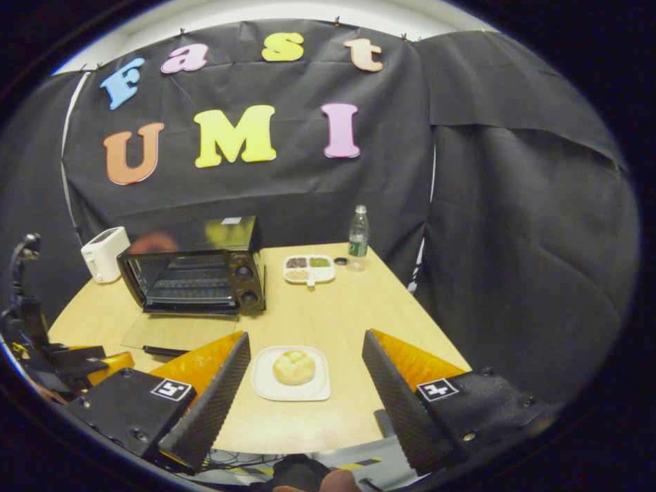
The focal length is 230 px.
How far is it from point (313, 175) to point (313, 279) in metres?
0.560

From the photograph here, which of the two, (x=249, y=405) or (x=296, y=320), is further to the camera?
(x=296, y=320)

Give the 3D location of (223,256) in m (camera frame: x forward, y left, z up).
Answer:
(0.429, 0.216, -0.025)

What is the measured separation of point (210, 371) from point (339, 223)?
0.978 metres

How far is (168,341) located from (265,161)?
2.790ft

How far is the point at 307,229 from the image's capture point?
1014 millimetres

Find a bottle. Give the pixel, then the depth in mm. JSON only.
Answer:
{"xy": [357, 239], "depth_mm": 666}

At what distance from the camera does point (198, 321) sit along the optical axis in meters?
0.455

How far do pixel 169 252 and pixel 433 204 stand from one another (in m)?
1.103

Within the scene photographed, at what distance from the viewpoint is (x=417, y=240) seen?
1.143 meters

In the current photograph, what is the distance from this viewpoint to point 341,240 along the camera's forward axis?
1.067m

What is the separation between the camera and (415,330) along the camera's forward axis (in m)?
0.455

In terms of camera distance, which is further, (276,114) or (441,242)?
(441,242)

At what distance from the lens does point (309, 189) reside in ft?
3.158

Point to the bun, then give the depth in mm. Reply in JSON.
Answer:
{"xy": [293, 367], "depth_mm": 331}

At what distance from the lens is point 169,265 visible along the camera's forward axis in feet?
1.969

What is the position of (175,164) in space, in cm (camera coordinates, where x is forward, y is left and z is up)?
(74.8, 65.3, 41.5)

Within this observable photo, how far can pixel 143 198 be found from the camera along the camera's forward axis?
2.391 ft

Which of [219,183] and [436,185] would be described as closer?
[219,183]
